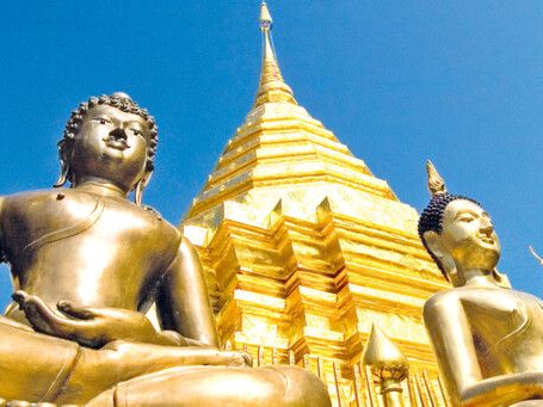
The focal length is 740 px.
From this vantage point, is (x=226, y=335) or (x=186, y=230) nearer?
(x=226, y=335)

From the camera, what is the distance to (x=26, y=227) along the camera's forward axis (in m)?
2.25

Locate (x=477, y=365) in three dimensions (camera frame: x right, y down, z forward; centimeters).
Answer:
(71, 56, 255)

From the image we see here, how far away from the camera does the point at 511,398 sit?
231cm

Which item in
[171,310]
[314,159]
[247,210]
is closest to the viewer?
[171,310]

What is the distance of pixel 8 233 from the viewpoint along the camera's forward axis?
89.7 inches

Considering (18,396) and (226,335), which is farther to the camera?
(226,335)

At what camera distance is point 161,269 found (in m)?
2.43

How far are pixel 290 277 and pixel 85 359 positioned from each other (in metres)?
5.12

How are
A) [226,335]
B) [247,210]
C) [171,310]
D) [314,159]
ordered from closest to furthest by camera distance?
[171,310], [226,335], [247,210], [314,159]

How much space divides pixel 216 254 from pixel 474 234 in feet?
14.5

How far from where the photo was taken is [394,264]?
707 centimetres

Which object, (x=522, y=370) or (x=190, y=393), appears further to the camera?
(x=522, y=370)

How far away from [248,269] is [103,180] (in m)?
4.30

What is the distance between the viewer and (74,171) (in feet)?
8.73

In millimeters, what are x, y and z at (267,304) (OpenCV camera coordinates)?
(-32, 898, 6574)

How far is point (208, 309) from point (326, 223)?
4.86 m

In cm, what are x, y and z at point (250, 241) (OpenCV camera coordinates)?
(-21, 36, 708)

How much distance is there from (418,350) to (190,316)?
156 inches

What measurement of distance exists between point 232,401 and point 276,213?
582 cm

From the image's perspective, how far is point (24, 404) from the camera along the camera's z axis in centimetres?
153

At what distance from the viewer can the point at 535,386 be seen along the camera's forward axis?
2.26m

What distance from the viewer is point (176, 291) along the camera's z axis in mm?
2431
